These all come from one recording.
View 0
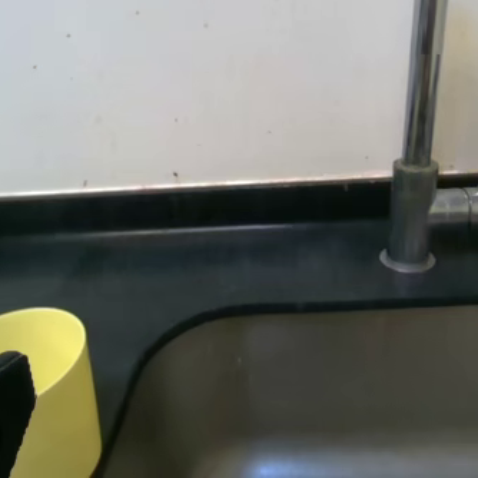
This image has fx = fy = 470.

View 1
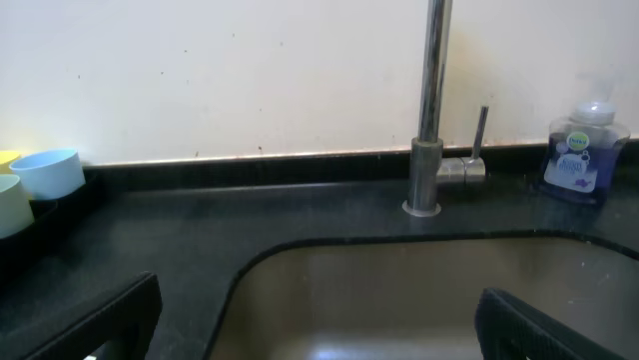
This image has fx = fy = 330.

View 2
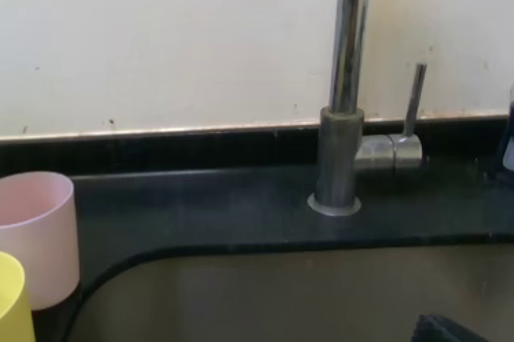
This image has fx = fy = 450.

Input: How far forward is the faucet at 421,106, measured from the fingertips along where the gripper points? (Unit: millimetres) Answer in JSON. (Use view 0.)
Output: {"answer_mm": 290}
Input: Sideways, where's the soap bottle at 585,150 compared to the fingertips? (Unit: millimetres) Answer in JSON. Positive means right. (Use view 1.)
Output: {"right_mm": 275}
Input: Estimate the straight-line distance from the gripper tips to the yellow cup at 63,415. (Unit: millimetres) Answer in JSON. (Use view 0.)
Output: {"answer_mm": 175}
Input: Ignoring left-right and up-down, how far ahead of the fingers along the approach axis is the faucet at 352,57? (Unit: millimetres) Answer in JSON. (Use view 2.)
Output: {"answer_mm": 301}
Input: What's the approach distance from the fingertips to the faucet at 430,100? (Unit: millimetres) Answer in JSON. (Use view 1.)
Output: {"answer_mm": 288}
